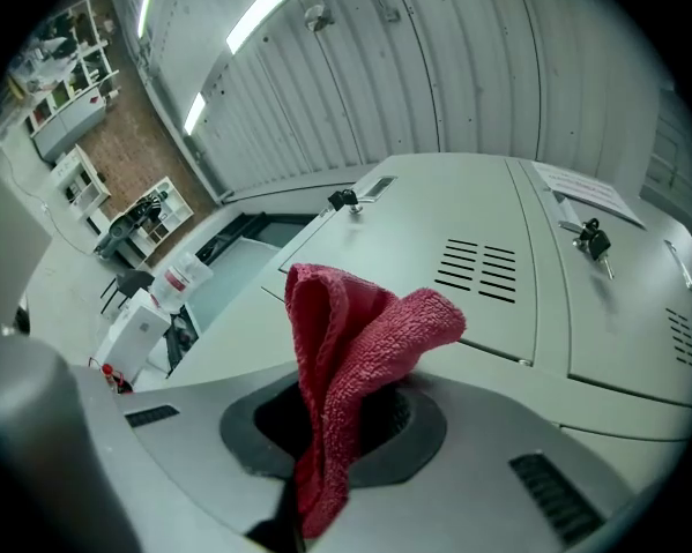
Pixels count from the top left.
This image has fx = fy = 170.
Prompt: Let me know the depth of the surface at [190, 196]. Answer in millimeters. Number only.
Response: 2965

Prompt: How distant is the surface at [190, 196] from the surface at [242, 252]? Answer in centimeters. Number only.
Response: 274.3

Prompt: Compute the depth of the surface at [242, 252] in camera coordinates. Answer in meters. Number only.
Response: 2.167

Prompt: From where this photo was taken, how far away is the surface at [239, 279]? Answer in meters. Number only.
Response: 1.735

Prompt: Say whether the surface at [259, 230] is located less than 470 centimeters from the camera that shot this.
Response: yes

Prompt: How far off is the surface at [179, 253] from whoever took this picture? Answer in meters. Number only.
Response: 2.569

